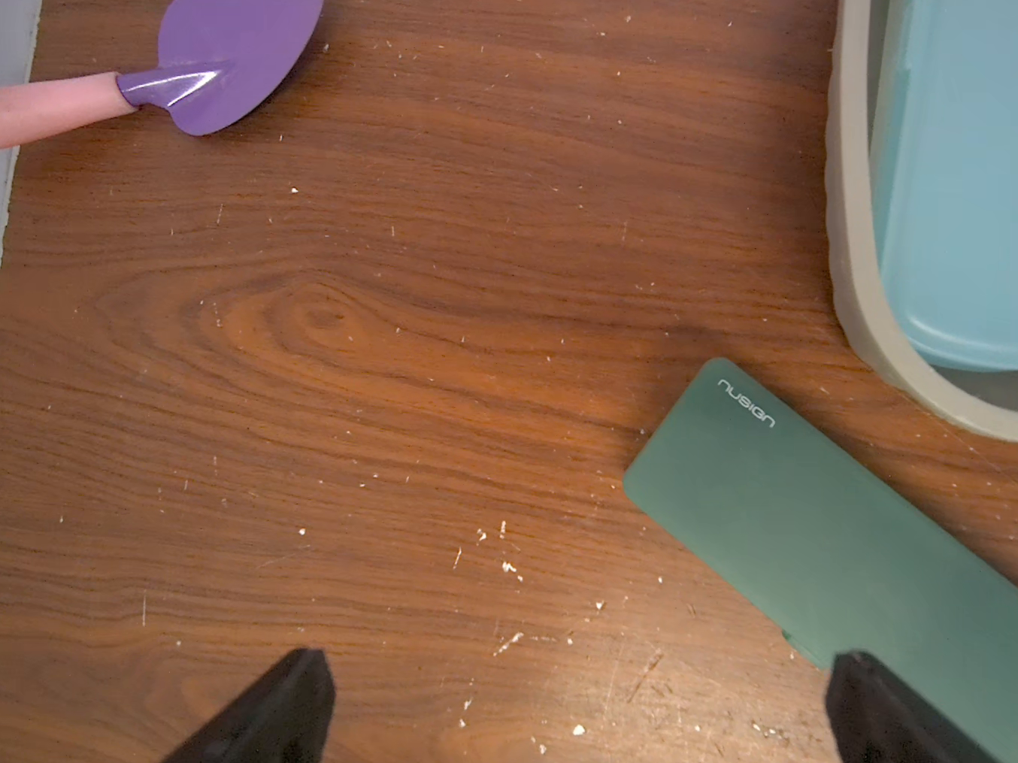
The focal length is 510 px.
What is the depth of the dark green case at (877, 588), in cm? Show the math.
Actual size ~ 7.1 cm
Opposite edges: (816, 666), (932, 520)
Size in pixels = sqrt((932 - 816)**2 + (666 - 520)**2) = 186 px
Depth = focal length * actual size / size in pixels = 510 * 7.1 / 186 = 19.5 cm
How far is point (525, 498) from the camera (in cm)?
23.8
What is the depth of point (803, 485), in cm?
20.4
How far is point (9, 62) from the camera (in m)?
0.278
